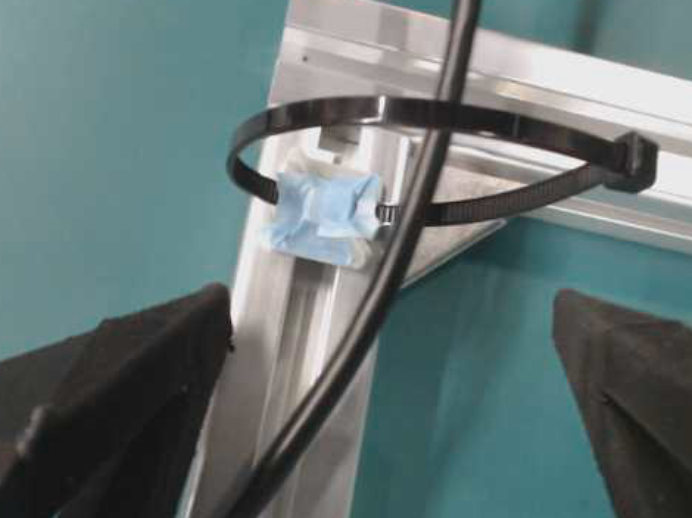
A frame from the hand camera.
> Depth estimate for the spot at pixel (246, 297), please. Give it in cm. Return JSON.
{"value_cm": 18.4}
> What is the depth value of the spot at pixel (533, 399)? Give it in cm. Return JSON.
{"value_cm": 21.1}
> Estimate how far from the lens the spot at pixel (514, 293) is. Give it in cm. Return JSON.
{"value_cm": 21.8}
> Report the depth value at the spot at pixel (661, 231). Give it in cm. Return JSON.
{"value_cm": 21.1}
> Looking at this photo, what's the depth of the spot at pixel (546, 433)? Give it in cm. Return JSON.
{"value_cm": 20.9}
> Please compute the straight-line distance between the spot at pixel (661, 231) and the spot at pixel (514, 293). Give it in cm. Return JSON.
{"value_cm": 3.5}
